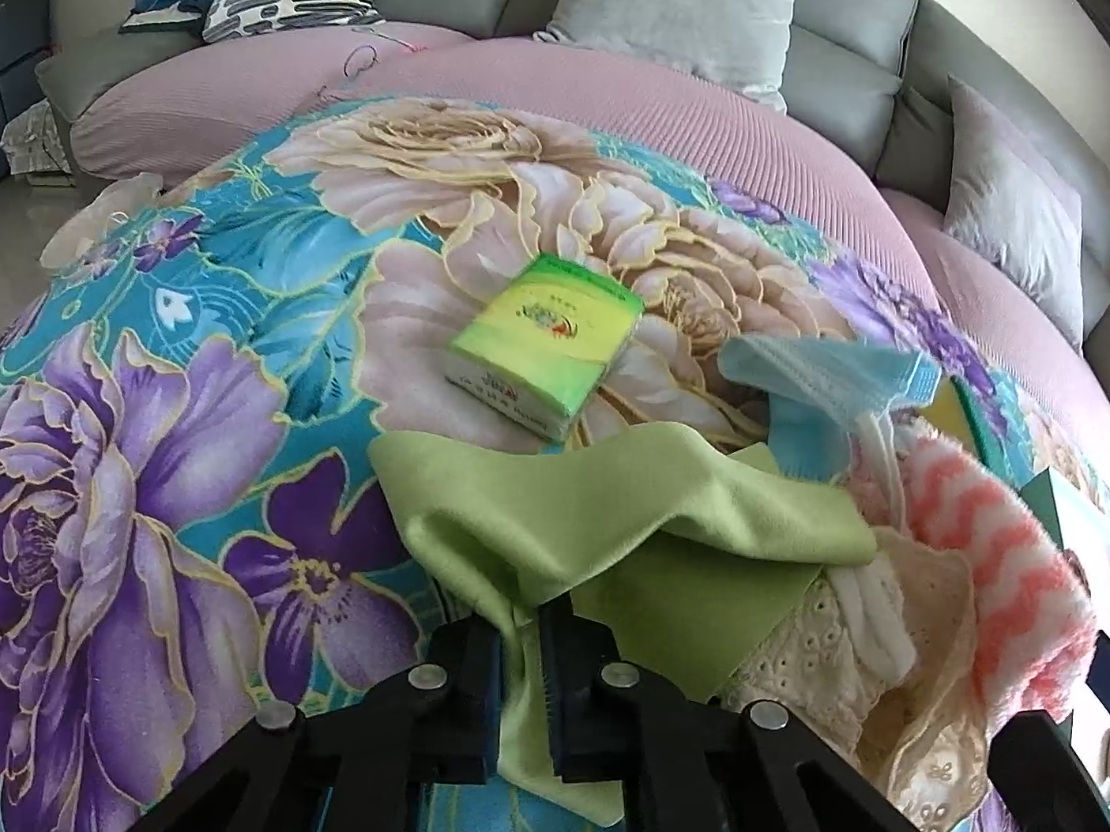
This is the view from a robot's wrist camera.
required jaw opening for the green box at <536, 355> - 46 mm.
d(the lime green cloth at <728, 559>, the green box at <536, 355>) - 85 mm.
